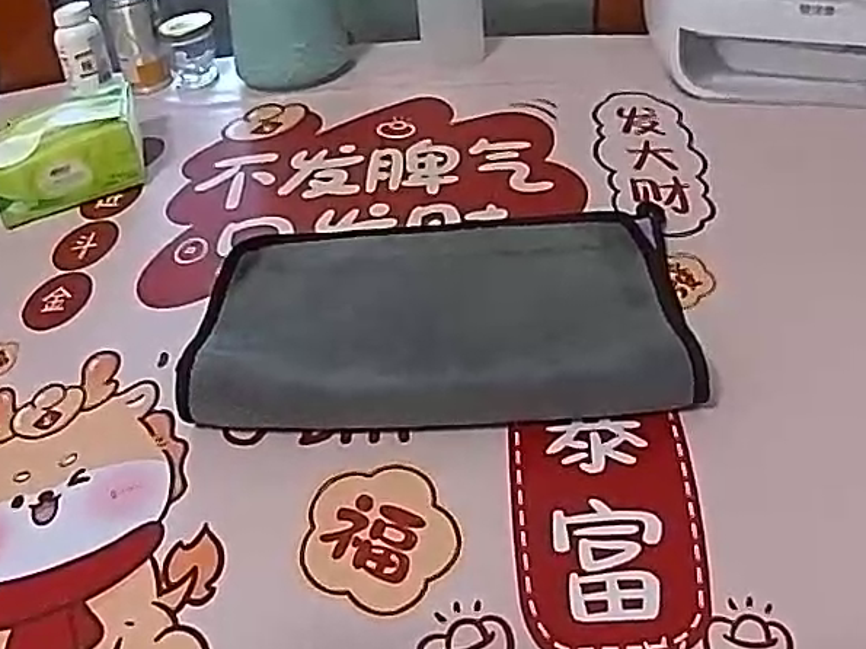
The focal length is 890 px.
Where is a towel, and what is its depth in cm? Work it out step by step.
Location: (453, 329)
Edge pixels: (186, 345), (683, 311)
Apparent size = sqrt((683 - 186)^2 + (345 - 311)^2) = 498 px
True size: about 30.3 cm
Depth = focal length * true size / apparent size = 890 * 30.3 / 498 = 54.2 cm
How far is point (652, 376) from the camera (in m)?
0.484
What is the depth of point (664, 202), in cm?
64.0
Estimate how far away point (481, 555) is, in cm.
44.0
